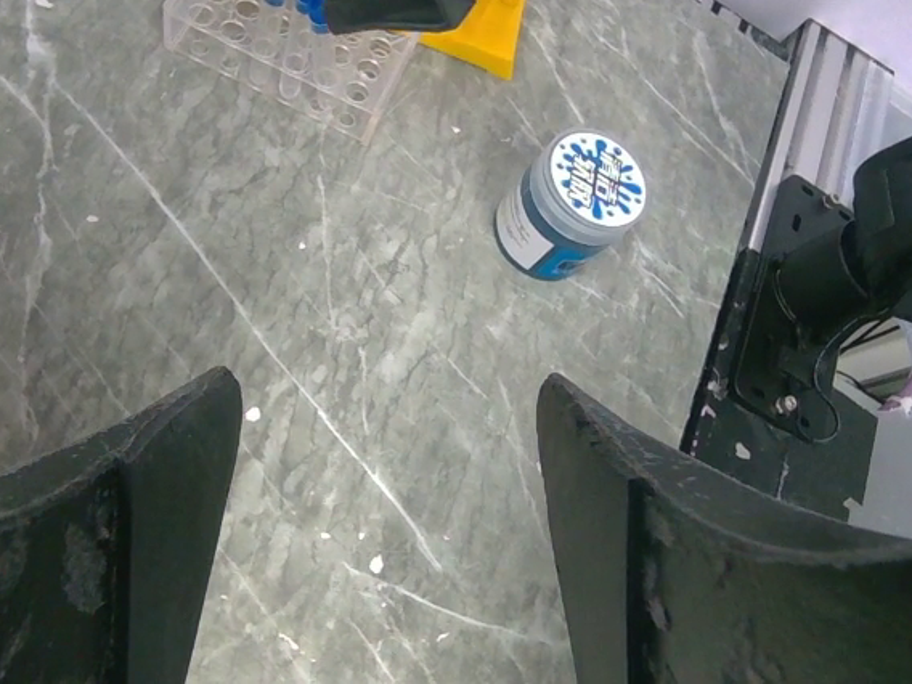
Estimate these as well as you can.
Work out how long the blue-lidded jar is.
89 mm.

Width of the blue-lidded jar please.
61 mm.

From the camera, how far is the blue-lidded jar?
363 mm.

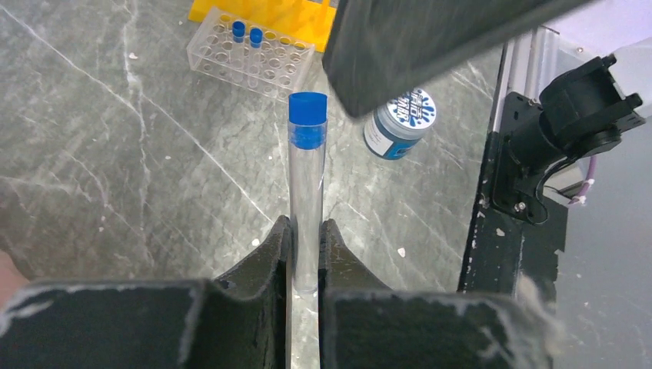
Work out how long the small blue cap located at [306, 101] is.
18 mm.

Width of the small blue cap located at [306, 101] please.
11 mm.

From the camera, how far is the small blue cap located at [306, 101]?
103 mm.

